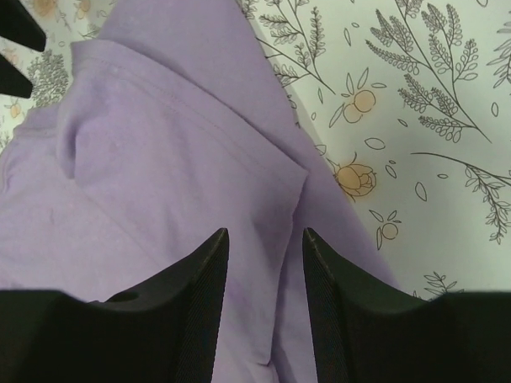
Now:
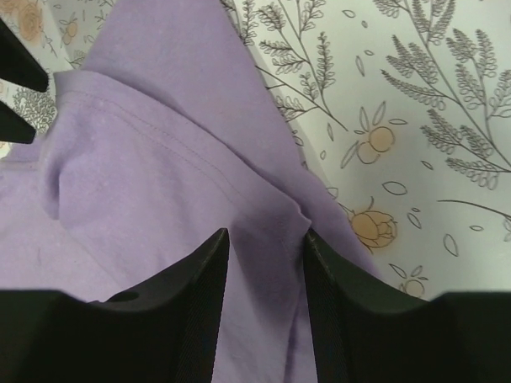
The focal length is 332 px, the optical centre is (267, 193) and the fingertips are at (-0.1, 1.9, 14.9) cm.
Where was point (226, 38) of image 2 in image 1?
[230, 11]
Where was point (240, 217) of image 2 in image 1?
[240, 171]
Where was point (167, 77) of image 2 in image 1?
[176, 46]
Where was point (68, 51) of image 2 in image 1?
[81, 25]
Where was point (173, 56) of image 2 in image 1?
[182, 28]
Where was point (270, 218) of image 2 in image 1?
[269, 171]
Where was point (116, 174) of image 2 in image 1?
[128, 135]
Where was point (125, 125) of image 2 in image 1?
[136, 90]
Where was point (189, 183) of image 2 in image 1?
[195, 142]
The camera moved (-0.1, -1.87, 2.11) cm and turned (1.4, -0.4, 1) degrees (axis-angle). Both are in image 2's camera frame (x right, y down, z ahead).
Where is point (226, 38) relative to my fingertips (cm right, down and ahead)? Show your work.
Same point in image 1: (230, 11)
Lens distortion: small
Without the rotation = (230, 11) rotated by (-1.4, 0.4, -1) degrees = (230, 22)
Shift in y = 22 - 38 = -16 px
Pixels from centre = 22 - 193 = -171 px
Depth = (focal length * move down - pixels from centre * move ahead) / shift = (332 * (-1.87) - (-171) * 2.11) / (-16) = (-620.84 - (-360.81)) / (-16) = -260.03 / (-16) = 16.3 cm
Right of the camera = (x - centre x) * depth / focal length = (226 - 267) * 16.3 / 332 = -2.0 cm
Down from the camera = (y - centre y) * depth / focal length = (38 - 193) * 16.3 / 332 = -7.6 cm
From the fingertips = (right, down, depth) - fingertips = (-2.0, -7.6, 16.3) - (-0.1, 1.9, 14.9) = (-1.9, -9.5, 1.4) cm
If I closed now, would that point be between the fingertips? no
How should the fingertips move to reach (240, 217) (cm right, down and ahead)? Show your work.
Same point in image 1: (240, 171)
Lens distortion: small
Without the rotation = (240, 171) rotated by (-1.4, 0.4, -1) degrees = (242, 180)
Shift in y = 180 - 217 = -37 px
Pixels from centre = 180 - 193 = -13 px
Depth = (focal length * move down - pixels from centre * move ahead) / shift = (332 * (-1.87) - (-13) * 2.11) / (-37) = (-620.84 - (-27.43)) / (-37) = -593.41 / (-37) = 16.0 cm
Right of the camera = (x - centre x) * depth / focal length = (240 - 267) * 16.0 / 332 = -1.3 cm
Down from the camera = (y - centre y) * depth / focal length = (217 - 193) * 16.0 / 332 = 1.2 cm
From the fingertips = (right, down, depth) - fingertips = (-1.3, 1.2, 16.0) - (-0.1, 1.9, 14.9) = (-1.2, -0.7, 1.1) cm
If I closed now, would that point be between the fingertips? maybe
